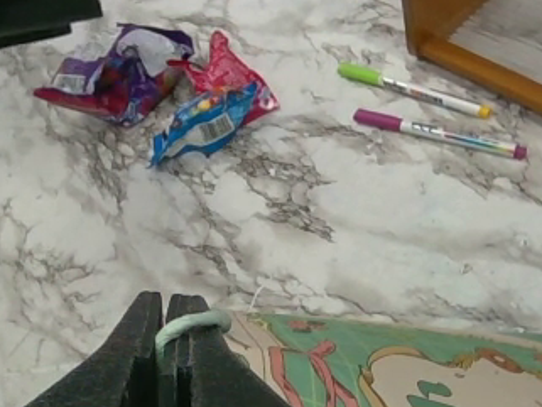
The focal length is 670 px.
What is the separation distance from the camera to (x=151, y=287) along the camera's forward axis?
55.8cm

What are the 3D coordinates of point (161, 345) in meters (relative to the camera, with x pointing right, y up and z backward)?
(-0.018, -0.023, -0.107)

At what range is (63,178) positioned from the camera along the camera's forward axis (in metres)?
0.66

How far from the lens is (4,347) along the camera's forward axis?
1.847ft

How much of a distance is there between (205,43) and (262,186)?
0.676 feet

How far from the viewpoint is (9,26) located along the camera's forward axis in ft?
1.32

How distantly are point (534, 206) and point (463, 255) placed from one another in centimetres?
6.5

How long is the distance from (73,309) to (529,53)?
0.45 m

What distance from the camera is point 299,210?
0.56 m

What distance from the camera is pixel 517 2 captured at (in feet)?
2.05

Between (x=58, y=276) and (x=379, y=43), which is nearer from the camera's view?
(x=58, y=276)

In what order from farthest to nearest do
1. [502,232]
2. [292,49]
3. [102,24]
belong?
[102,24], [292,49], [502,232]

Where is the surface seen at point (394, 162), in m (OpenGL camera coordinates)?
(0.100, 0.033, -0.565)

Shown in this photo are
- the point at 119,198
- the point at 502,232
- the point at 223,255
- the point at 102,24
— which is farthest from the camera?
the point at 102,24

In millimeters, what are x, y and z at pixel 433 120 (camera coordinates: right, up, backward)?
(135, 69, -579)

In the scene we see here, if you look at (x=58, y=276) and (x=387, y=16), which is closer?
(x=58, y=276)

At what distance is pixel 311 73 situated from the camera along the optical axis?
64.3cm

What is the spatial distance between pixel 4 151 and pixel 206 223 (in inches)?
10.77

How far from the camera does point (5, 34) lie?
15.89 inches

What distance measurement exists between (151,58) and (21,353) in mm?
303

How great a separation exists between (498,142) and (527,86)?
0.05m

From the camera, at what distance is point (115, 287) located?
56.7 cm

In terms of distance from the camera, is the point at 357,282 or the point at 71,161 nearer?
the point at 357,282
